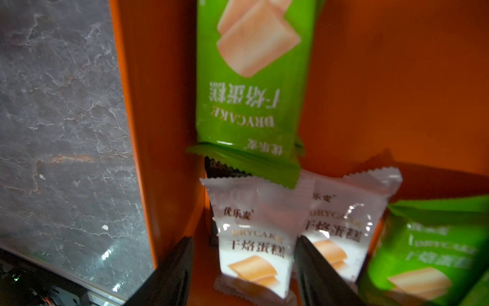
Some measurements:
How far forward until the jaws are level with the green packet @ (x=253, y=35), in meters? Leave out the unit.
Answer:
0.008
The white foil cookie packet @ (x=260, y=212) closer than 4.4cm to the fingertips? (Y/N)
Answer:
Y
